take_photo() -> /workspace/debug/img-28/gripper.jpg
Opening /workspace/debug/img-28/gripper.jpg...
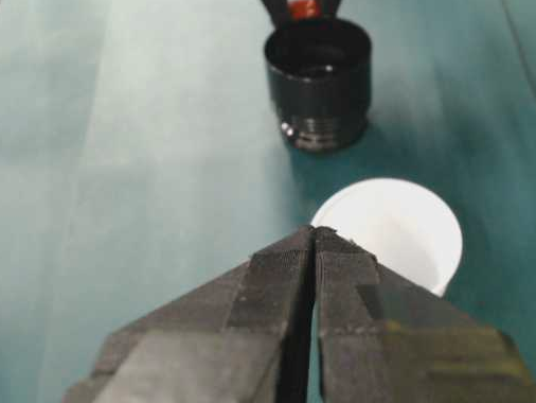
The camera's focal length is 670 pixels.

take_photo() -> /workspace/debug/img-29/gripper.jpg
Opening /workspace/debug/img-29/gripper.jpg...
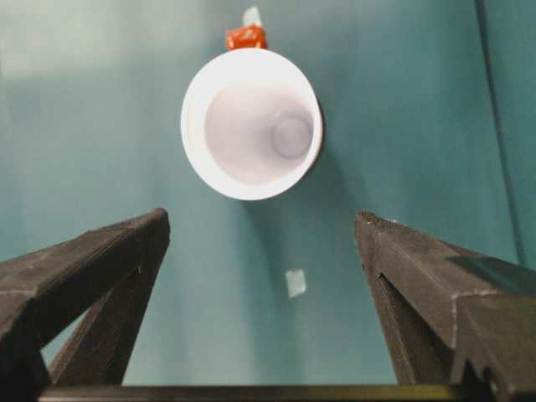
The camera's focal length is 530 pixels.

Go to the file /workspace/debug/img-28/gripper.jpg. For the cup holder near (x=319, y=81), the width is 6.2 cm.
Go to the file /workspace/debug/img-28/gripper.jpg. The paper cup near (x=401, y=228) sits 36.6 cm from the camera.
